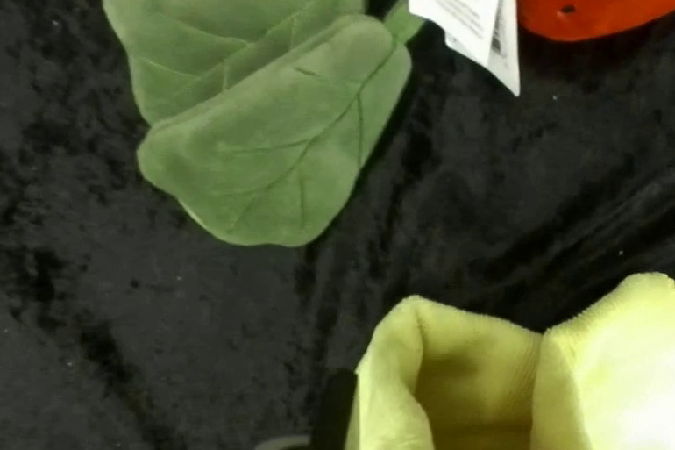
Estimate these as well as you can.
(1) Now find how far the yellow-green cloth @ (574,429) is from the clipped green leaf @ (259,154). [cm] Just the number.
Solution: 13
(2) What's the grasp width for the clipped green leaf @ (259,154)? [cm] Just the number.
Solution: 5
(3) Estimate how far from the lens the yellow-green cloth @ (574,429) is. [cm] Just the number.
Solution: 21
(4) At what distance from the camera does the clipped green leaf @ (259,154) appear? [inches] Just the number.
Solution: 7
